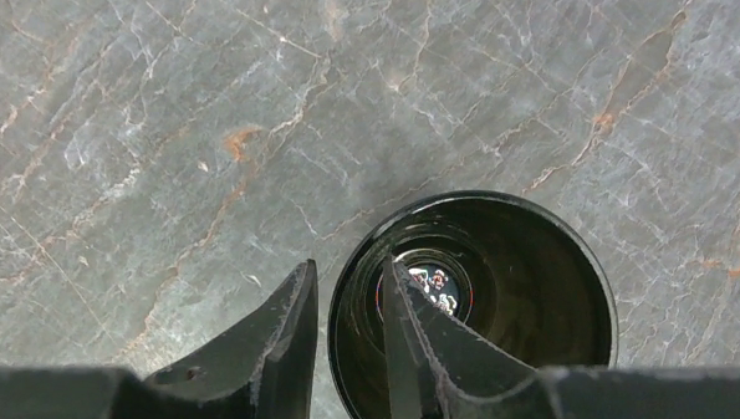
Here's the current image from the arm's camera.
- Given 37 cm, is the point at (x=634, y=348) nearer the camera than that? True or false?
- true
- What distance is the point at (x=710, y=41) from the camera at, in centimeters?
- Its depth is about 27.8 cm.
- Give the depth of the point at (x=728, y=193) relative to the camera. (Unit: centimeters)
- Somewhere near 27.5 cm.
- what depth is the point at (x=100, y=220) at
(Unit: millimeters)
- The point at (x=100, y=220) sits about 254 mm away.
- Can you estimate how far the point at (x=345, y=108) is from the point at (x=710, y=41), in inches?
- roughly 7.5 in
